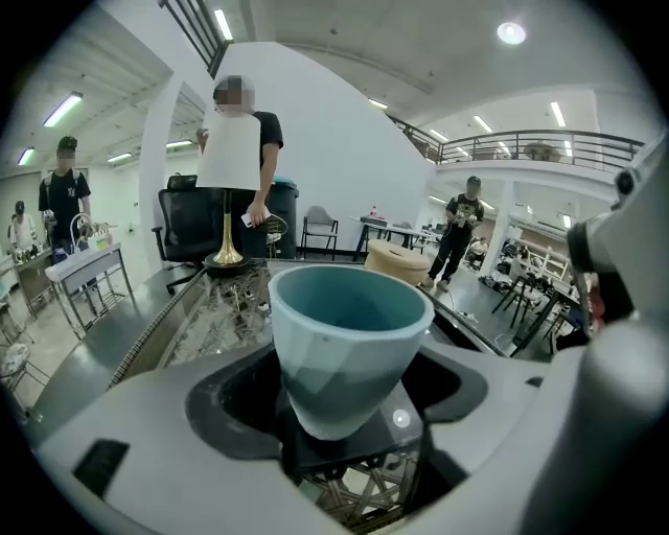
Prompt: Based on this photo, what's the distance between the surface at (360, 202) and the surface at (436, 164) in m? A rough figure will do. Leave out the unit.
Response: 4.0

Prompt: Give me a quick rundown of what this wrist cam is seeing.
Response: It's a fisheye view of a large white indoor space with a railed upper level and several people standing around. A faceted cup sits up close at the gripper, in front of a glass-topped woven table with a lamp and a round lidded box. Chairs, desks and a white cart are visible further back.

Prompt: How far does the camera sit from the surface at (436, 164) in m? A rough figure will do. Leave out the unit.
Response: 4.1

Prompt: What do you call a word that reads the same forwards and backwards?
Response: It's called a palindrome, like "level".

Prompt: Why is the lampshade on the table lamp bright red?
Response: It isn't red; the lampshade is white.

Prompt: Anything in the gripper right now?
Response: A pale blue-green faceted cup is between the gripper's jaws.

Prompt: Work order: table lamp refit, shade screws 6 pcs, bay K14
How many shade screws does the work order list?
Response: 6 pcs

